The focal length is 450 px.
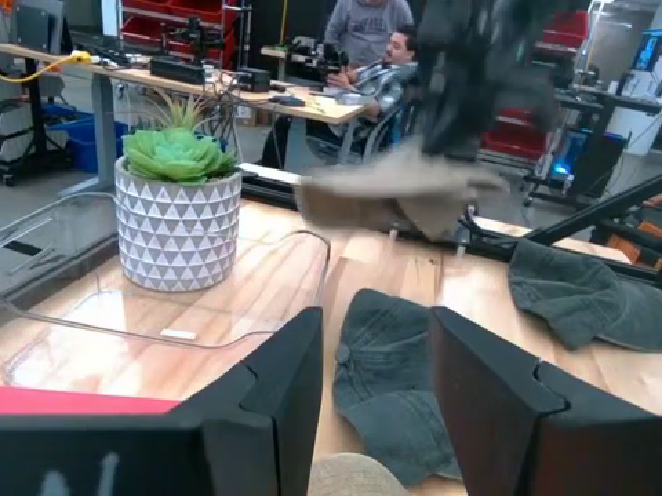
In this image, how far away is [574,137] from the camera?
11.751 ft

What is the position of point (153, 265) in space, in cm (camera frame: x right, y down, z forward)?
(-18.9, 1.9, 47.9)

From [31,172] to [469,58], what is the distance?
336.1 cm

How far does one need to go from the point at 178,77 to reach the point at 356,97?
94.1cm

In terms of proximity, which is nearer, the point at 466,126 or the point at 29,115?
the point at 466,126

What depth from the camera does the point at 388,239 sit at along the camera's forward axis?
2.320 ft

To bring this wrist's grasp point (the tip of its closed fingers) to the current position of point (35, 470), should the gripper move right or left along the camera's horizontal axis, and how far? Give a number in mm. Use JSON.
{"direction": "left", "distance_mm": 36}

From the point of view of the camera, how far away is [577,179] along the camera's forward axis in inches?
140.16

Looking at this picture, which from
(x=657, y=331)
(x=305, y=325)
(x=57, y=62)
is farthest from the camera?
(x=57, y=62)

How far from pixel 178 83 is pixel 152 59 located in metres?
0.250

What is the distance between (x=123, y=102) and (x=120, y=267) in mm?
2864

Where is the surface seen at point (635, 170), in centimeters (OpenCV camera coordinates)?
(245.5, -62.8, 354.3)

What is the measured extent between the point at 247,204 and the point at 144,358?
1.287ft

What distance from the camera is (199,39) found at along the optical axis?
318.0 centimetres

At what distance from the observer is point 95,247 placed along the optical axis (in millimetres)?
520

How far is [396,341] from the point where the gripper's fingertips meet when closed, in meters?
0.316

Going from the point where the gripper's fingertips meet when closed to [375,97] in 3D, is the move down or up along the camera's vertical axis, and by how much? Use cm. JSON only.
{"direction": "up", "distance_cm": 86.7}

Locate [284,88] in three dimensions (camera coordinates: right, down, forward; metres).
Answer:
(-0.253, -0.873, 2.461)

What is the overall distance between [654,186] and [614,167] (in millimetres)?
3457

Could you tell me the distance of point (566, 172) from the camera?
3603 millimetres

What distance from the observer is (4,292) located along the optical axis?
0.405m

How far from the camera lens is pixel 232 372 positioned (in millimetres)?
73

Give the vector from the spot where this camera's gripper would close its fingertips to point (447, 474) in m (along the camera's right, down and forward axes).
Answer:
(0.076, 0.150, 0.221)

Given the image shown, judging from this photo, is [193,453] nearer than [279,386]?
Yes

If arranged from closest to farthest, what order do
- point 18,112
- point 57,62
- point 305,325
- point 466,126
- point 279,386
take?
point 279,386
point 305,325
point 466,126
point 57,62
point 18,112

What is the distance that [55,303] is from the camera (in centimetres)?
44.9

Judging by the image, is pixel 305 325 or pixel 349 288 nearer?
pixel 305 325
